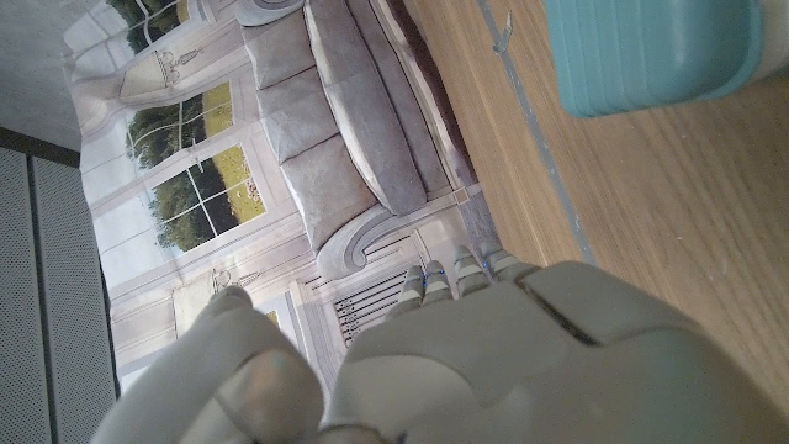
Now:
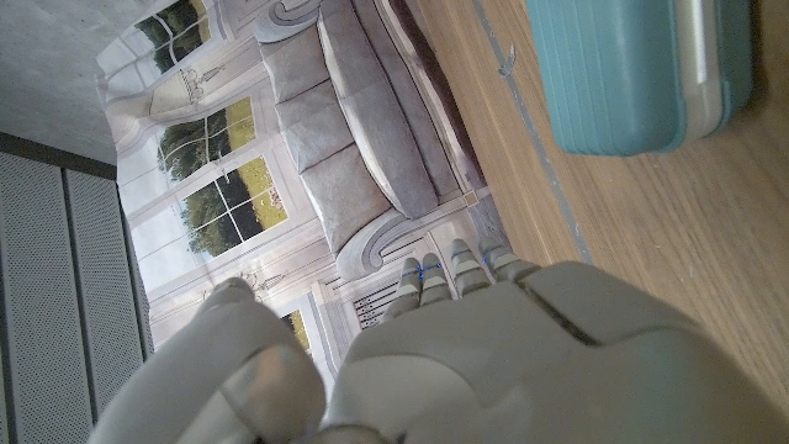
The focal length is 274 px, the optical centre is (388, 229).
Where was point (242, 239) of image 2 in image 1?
[215, 233]
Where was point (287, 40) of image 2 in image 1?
[271, 24]
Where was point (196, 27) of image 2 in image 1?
[174, 7]
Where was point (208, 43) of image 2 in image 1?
[186, 24]
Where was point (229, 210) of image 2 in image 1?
[202, 201]
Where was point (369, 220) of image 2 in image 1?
[353, 215]
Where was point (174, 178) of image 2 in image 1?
[143, 165]
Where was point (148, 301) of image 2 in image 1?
[110, 299]
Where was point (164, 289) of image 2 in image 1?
[127, 286]
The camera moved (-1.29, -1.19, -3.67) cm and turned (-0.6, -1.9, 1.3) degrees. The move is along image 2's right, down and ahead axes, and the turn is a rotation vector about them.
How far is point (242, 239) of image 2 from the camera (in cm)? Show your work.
In image 1: (215, 233)
Lens distortion: small
Without the rotation = (215, 233) rotated by (0.6, 1.9, -1.3) degrees = (228, 234)
Parallax in x = 228 - 242 = -14 px
Pixels from centre = 228 - 388 = -160 px
Depth = (focal length · move right - pixels from centre · move ahead) / parallax = (274 · (-1.29) - (-160) · (-3.67)) / (-14) = (-353.46 - 587.2) / (-14) = -940.66 / (-14) = 67.2 cm
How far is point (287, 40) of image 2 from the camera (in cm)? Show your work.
In image 1: (271, 24)
Lens distortion: small, but non-square pixels can throw off triangulation
Estimated depth ≈ 73.6 cm
